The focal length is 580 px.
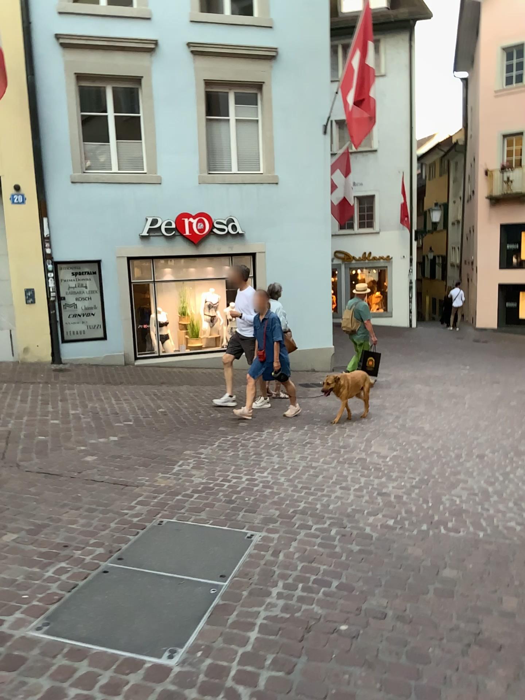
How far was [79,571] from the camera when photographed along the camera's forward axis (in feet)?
9.16

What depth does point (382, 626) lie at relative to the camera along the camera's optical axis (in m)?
2.48

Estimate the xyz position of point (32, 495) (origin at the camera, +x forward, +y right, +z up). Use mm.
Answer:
(3699, -1453, -971)

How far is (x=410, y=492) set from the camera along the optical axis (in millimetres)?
4273

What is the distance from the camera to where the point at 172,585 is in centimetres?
271

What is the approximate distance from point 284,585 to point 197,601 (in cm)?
44

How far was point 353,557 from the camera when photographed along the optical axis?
3123 mm

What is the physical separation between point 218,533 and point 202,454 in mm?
1563

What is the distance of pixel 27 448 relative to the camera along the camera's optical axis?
4.66 meters

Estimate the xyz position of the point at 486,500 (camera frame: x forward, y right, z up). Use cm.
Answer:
(421, 163, -114)

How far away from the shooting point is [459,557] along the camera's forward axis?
3.21 m

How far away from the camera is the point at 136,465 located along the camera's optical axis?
14.6 feet

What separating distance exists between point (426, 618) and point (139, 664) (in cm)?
126

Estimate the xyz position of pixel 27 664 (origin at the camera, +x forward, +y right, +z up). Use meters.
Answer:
(2.09, -0.84, -1.16)

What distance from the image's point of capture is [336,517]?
12.2 feet
